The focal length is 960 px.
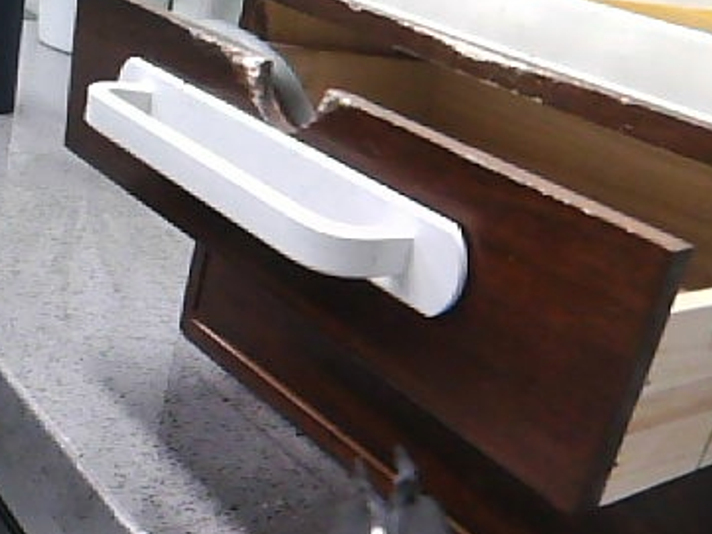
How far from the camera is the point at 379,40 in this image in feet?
1.45

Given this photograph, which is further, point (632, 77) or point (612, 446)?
point (632, 77)

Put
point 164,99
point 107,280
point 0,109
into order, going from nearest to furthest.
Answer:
point 164,99, point 107,280, point 0,109

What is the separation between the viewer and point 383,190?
0.968 feet

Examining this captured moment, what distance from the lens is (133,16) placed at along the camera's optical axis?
1.351 feet

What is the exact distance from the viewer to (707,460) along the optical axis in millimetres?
280

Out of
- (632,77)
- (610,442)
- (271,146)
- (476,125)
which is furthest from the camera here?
(476,125)

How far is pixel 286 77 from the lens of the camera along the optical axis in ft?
1.18

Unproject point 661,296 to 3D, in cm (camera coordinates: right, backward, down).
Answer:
(7.3, -22.7, 0.7)

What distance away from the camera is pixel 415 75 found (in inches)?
19.52

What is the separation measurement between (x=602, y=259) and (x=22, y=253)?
0.48 m

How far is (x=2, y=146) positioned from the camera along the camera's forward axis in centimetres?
84.0

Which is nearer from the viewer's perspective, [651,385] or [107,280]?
[651,385]

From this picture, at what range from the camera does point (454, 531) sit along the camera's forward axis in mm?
415

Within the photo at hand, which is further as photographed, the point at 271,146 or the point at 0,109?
the point at 0,109

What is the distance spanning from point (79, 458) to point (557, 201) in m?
0.27

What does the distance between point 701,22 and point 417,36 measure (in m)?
0.13

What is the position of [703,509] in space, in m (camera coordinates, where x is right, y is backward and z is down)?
(0.120, -0.328, 0.084)

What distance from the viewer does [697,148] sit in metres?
0.33

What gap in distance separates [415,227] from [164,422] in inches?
9.57

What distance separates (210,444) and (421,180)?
23.1 centimetres

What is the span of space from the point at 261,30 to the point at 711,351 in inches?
12.88

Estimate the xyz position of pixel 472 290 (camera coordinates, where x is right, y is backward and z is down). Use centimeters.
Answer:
(3.3, -27.2, 0.7)
